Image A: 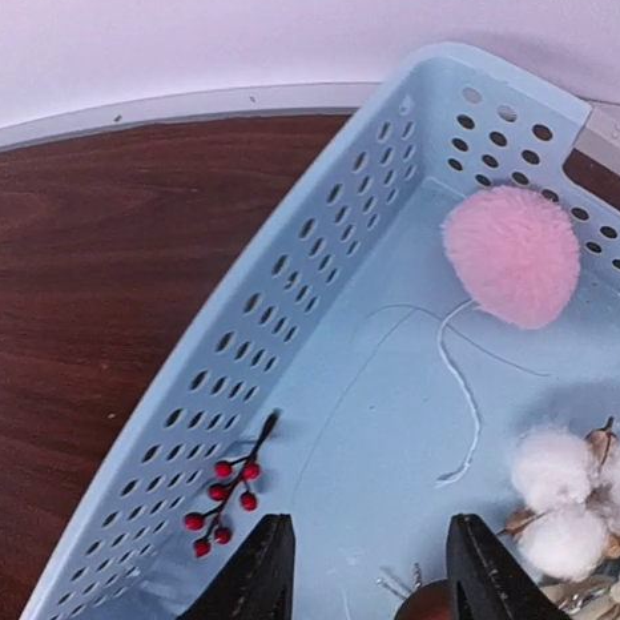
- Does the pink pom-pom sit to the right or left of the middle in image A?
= right
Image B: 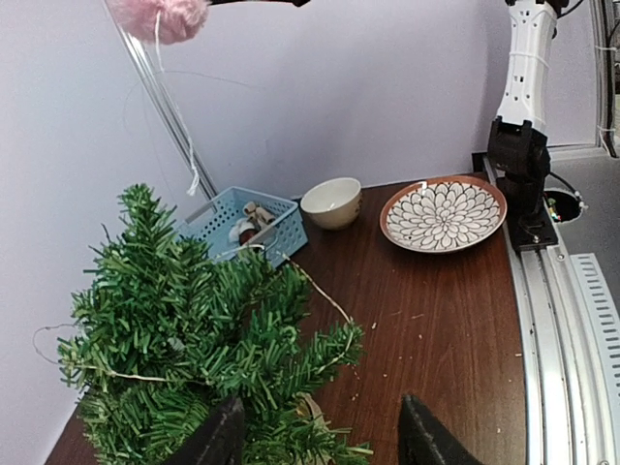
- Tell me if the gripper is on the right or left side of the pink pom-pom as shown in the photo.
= right
